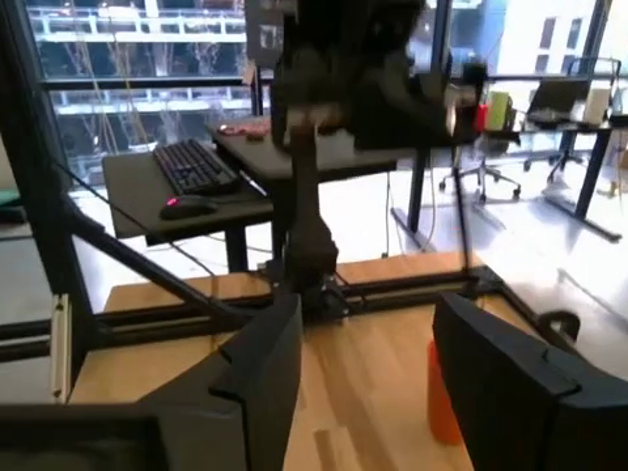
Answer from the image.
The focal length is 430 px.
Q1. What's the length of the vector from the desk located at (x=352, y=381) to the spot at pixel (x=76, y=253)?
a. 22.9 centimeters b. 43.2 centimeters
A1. b

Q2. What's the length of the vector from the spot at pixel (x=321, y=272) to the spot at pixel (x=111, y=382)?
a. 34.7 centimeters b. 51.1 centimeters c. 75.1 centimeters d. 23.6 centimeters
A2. a

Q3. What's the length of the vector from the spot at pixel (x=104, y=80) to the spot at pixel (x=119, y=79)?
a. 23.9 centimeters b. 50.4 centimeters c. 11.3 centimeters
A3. c

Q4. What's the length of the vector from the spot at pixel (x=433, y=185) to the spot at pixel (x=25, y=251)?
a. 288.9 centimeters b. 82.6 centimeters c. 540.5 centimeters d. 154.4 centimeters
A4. a

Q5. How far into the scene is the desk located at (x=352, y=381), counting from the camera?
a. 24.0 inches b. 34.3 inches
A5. a

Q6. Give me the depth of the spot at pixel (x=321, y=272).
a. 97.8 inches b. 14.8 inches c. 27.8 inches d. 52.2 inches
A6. c

